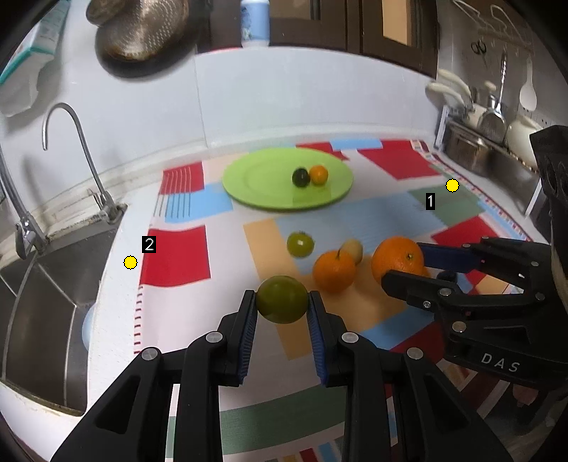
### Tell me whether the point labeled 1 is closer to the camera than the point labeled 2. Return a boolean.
false

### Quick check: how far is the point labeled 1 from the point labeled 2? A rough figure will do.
roughly 0.63 m

